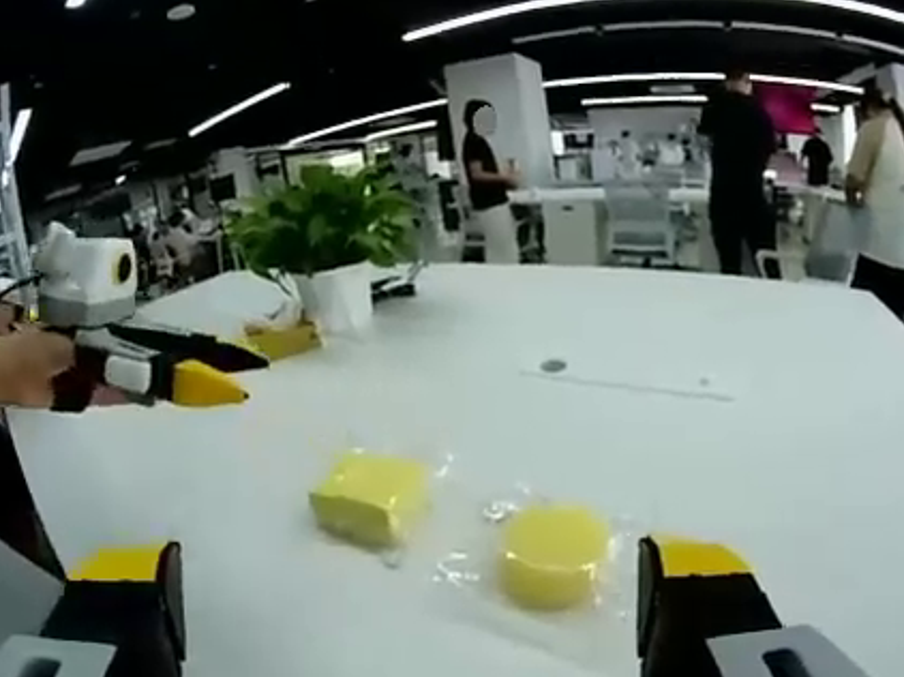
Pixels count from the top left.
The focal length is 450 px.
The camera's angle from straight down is 69 degrees.
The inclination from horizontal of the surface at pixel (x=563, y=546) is 3 degrees.
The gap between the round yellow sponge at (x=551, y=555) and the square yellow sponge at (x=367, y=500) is 9.0 centimetres.
